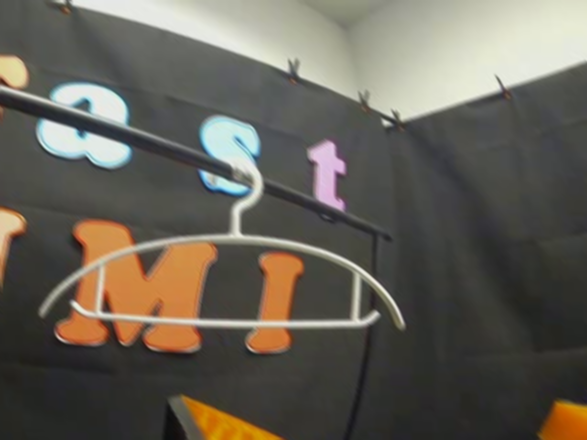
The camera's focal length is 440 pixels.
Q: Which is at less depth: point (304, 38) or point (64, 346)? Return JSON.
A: {"value": "point (64, 346)"}
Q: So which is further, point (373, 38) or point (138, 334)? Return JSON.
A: {"value": "point (373, 38)"}
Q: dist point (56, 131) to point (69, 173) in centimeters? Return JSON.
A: {"value_cm": 12.5}
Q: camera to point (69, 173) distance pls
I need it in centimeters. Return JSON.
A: {"value_cm": 86.8}
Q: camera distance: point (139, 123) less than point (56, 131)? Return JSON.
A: {"value": false}
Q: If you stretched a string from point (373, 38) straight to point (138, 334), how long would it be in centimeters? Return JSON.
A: {"value_cm": 258.5}
